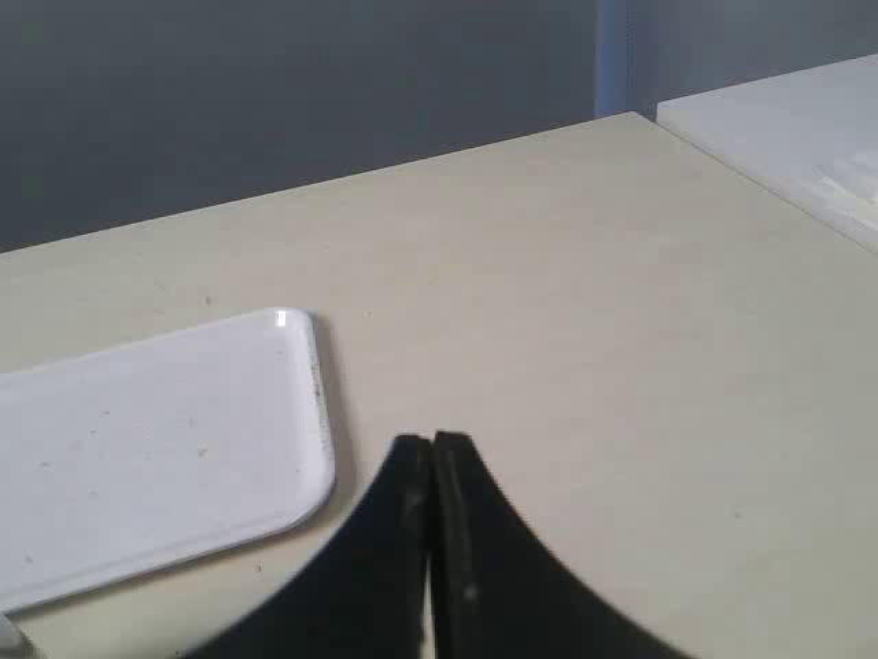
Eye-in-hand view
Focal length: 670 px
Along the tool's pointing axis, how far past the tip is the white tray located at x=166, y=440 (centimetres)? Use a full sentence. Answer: Along where the gripper points, the separation between its tips and the white tray located at x=166, y=440 is 23.7 cm.
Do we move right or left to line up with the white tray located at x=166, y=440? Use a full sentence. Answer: Relative to the gripper, the white tray located at x=166, y=440 is on the left.
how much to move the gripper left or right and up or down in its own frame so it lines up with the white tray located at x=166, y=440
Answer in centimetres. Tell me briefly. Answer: You'd move 15.1 cm to the left and 13.8 cm down.
